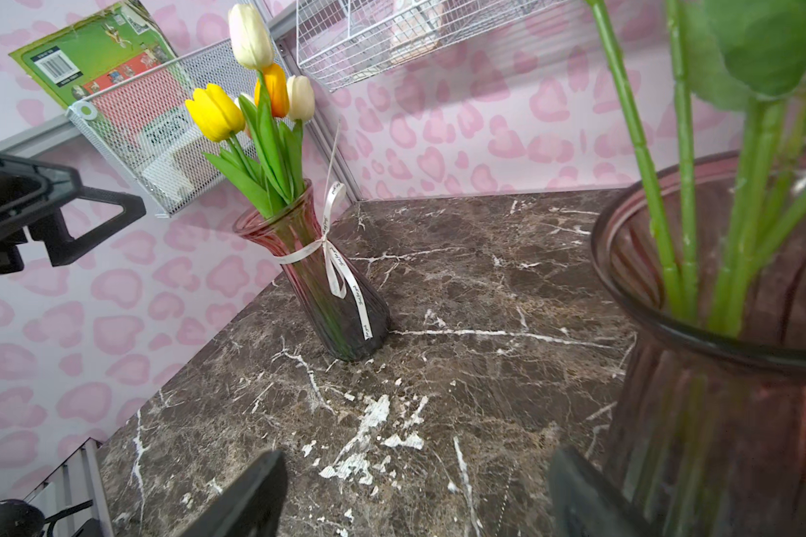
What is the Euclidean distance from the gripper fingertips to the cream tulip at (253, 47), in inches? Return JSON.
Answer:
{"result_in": 13.4}
